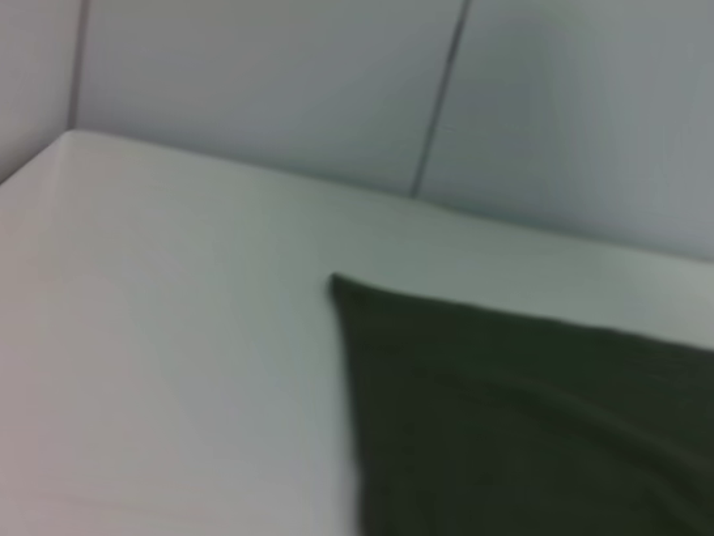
Range to the pale wall at (283, 64), in mm? Number only. If something is missing from the image, reply "absent". 863
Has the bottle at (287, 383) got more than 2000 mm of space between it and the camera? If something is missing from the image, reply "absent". absent
